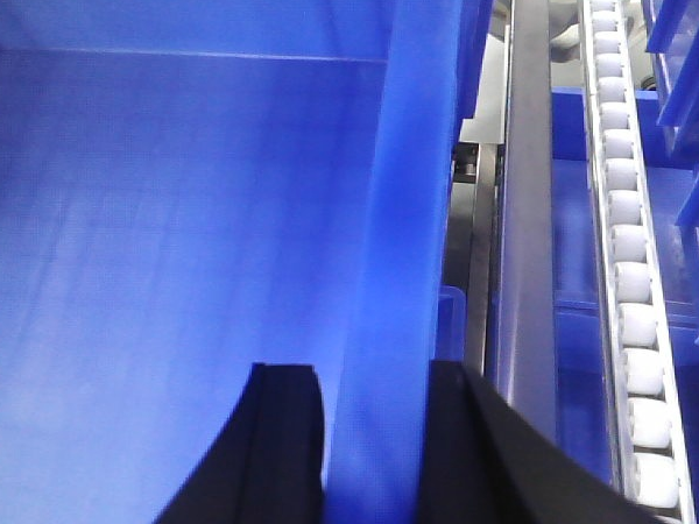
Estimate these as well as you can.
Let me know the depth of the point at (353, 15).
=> around 28.8cm
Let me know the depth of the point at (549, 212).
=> around 41.4cm
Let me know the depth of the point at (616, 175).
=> around 48.0cm
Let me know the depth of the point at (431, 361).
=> around 10.7cm
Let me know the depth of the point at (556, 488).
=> around 7.3cm
